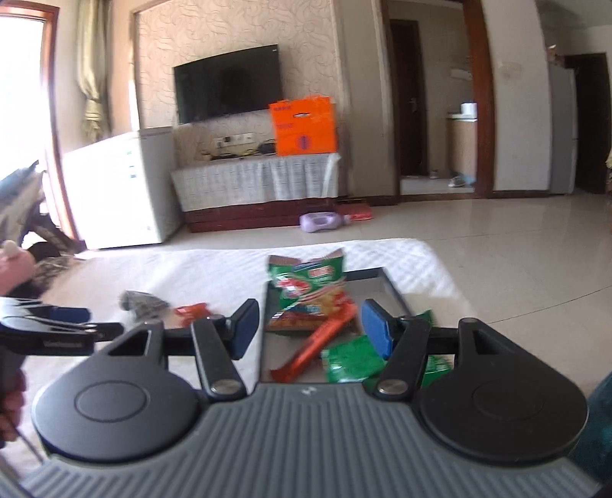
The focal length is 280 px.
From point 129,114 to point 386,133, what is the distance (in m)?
2.347

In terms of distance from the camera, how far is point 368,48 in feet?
6.290

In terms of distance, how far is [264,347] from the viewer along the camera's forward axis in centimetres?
31.8

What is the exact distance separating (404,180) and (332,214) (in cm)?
162.5

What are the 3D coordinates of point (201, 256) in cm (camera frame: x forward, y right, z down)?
(60.3, -24.2, 4.9)

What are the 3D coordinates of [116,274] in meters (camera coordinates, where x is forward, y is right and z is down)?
(0.547, -0.451, 0.093)

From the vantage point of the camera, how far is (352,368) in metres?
0.220

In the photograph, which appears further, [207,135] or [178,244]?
[207,135]

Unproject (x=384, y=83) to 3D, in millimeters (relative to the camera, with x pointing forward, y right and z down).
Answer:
(2018, 608, -1219)

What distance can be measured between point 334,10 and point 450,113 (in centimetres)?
221.6

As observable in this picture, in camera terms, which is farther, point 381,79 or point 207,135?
point 207,135

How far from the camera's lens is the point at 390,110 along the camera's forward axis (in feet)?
6.859

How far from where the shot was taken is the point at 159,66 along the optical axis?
6.525 ft

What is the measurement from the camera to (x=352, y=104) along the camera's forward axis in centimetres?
210.0

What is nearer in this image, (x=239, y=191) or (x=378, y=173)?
(x=239, y=191)

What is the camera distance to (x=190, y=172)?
1.936 meters

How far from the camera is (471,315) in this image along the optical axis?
13.02 inches

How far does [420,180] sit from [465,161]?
0.617 m

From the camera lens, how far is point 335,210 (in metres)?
2.043

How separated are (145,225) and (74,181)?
33.29 inches

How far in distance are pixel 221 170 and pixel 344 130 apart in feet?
3.339
